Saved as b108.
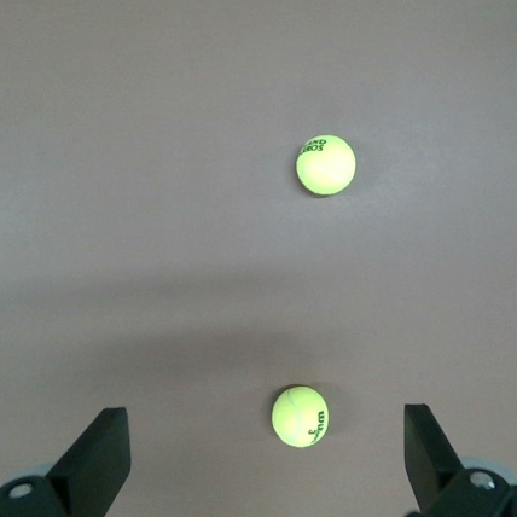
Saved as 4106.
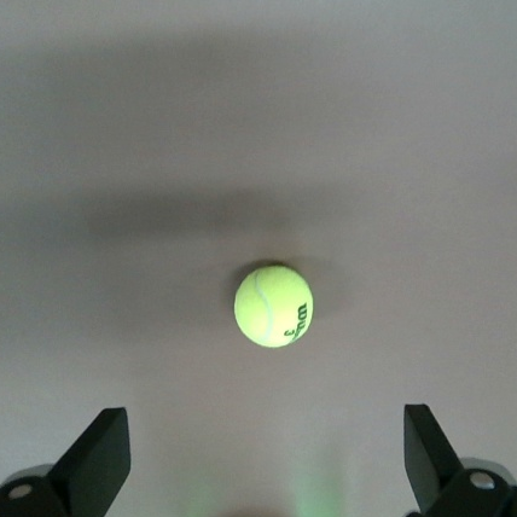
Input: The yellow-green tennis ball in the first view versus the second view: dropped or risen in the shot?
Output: dropped
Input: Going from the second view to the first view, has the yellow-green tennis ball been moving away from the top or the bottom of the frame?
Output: the top
